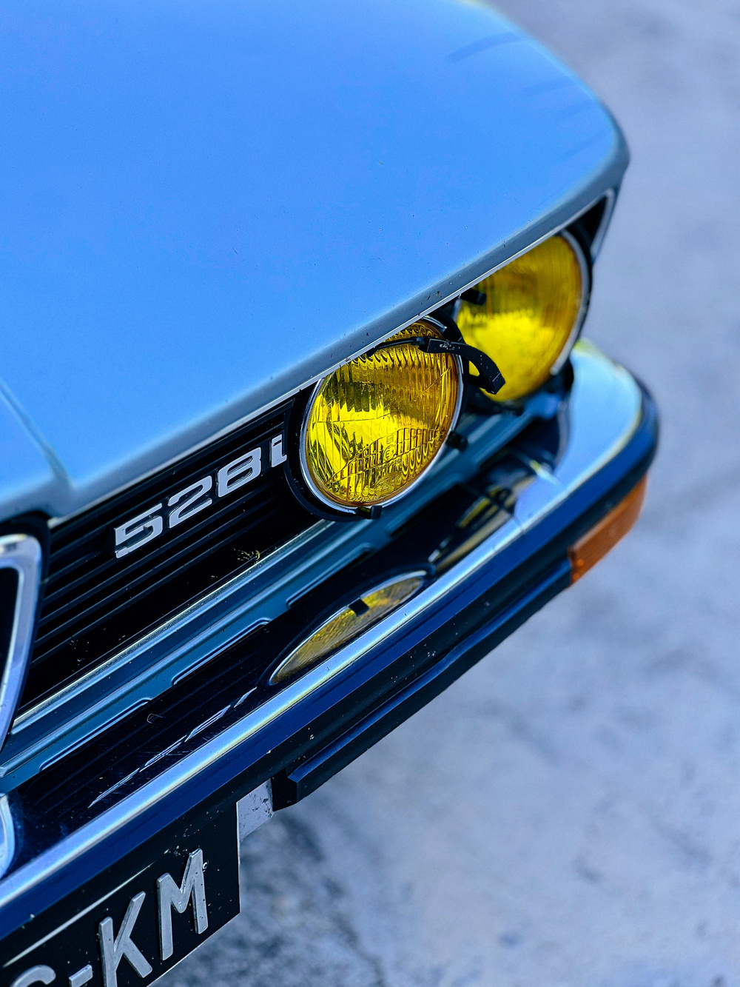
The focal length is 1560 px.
Give me the range from the camera to the 528i badge. -> Seen from the camera, the 528i badge lies at a depth of 1.019 m.
What's the distance to point 1,793 from the camera position? -> Seen from the camera, point 1,793 lies at a depth of 0.997 m.
Give me the direct distance from the 528i badge seen at 195,497 to point 4,159. -> Point 4,159 lies at a distance from the 528i badge seen at 195,497 of about 0.258 m.
In the actual world, point 1,793 is how far from point 444,379? -> A string stretched from point 1,793 to point 444,379 would measure 0.420 m.
How far is point 444,379 from me, looking through this camera? -> The distance from the camera to point 444,379 comes out to 1.127 m.
Depth to point 4,159, please. -> The camera is separated from point 4,159 by 1.031 m.
What's the depth of point 82,283 in this frame? -> The distance from the camera to point 82,283 is 0.983 m.
